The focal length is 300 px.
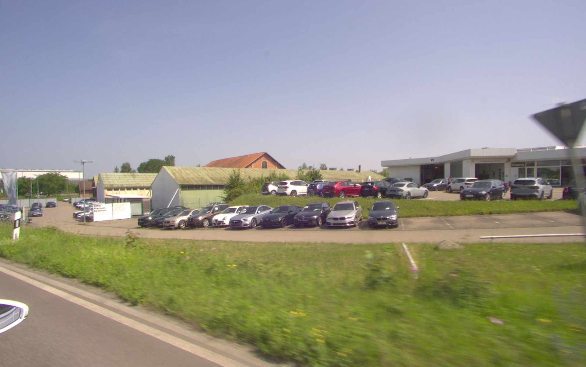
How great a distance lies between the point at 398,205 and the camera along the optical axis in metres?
23.0

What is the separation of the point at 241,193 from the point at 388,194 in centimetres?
1669

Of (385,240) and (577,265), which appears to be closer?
(577,265)

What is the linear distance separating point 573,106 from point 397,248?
863 cm

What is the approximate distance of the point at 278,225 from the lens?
20958 mm

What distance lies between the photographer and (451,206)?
21286 mm

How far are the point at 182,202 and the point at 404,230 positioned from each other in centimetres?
3704

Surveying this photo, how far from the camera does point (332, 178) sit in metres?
69.1

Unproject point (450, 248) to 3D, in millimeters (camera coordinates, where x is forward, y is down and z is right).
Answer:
(10322, 1969, 5398)

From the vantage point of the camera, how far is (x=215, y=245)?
46.3 ft

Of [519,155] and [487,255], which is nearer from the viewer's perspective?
[487,255]

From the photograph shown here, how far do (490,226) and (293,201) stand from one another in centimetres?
1600

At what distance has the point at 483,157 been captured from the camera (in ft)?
138

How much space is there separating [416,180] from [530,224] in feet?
152

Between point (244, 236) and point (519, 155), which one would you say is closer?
point (244, 236)

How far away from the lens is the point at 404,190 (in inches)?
960

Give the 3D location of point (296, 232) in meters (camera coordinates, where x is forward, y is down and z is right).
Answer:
(18.57, 2.59, 0.19)

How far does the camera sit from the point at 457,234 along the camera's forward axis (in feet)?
47.5

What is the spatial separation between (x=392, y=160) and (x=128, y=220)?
4944 centimetres

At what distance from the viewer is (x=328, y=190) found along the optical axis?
27.1 meters

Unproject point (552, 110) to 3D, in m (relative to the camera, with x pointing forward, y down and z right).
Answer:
(3.41, -0.86, 2.96)

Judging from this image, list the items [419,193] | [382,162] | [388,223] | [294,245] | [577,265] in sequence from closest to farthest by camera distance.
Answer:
[577,265] < [294,245] < [388,223] < [419,193] < [382,162]

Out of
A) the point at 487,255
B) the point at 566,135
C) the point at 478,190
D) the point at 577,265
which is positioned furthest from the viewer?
the point at 478,190
